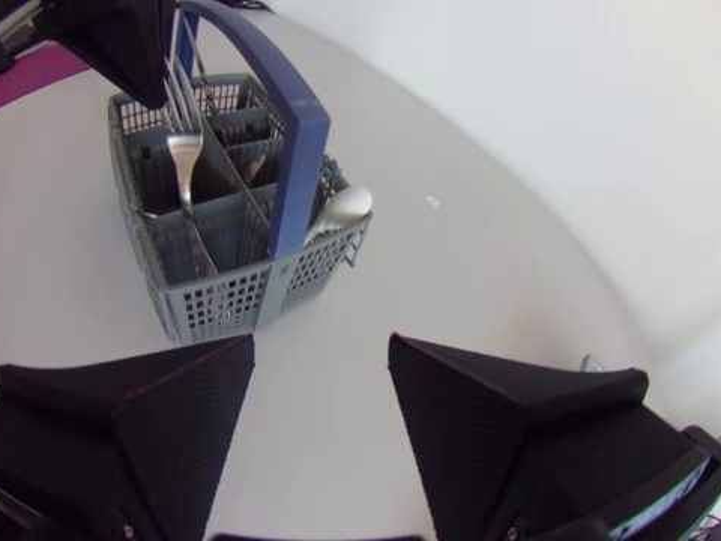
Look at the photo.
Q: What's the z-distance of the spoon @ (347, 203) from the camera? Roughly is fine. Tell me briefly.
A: 23 cm or so.
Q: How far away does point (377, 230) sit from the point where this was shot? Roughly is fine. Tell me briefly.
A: That's 40 cm.
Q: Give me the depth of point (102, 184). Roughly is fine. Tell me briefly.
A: Point (102, 184) sits about 30 cm away.
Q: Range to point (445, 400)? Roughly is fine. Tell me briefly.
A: It's 8 cm away.
